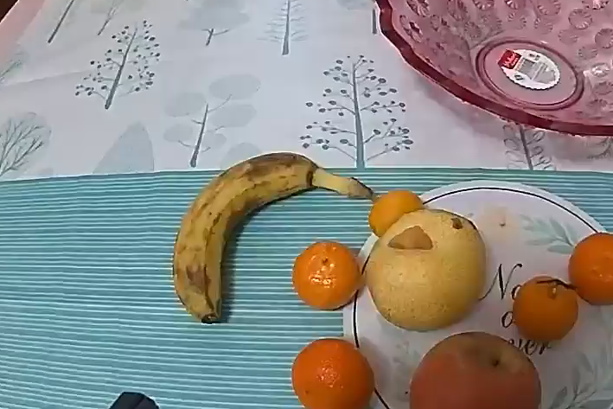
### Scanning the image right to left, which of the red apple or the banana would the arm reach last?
the banana

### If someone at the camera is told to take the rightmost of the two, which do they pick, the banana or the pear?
the pear

